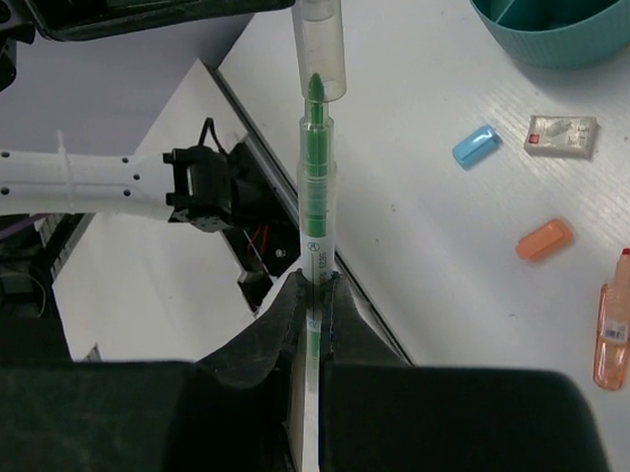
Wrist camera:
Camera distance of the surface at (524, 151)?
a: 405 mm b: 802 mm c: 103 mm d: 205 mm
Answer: a: 405 mm
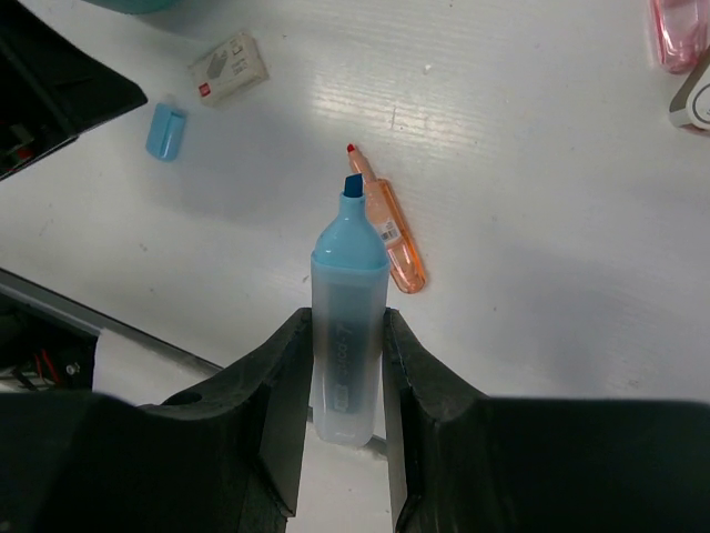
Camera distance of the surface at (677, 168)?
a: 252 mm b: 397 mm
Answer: a: 252 mm
